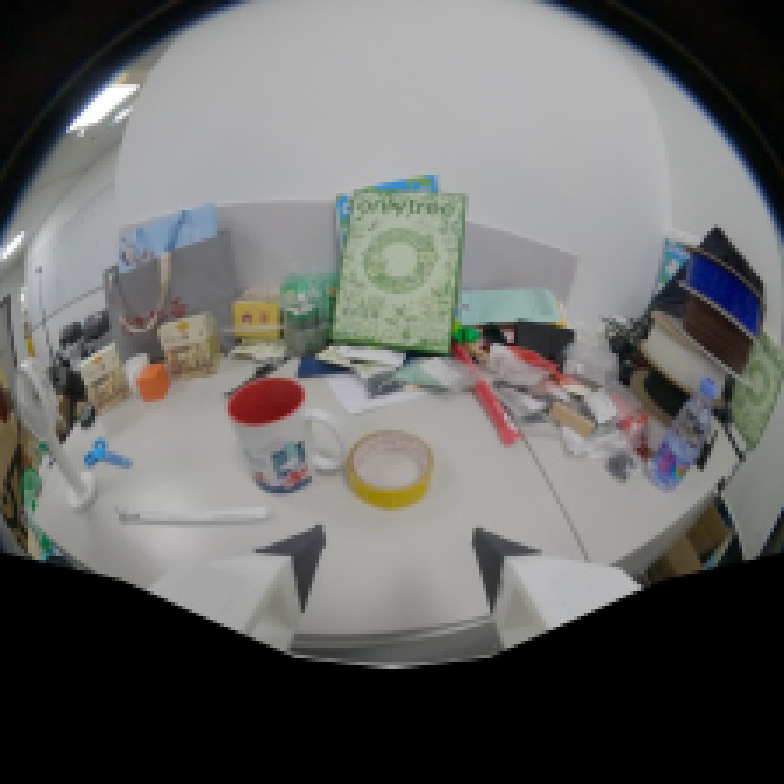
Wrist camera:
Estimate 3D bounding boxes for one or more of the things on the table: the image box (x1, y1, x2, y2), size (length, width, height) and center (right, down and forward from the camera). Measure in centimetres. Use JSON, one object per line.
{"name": "yellow tape roll", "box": [346, 430, 434, 511], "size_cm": [8.8, 8.7, 3.2], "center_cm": [-0.1, 8.1, 30.9]}

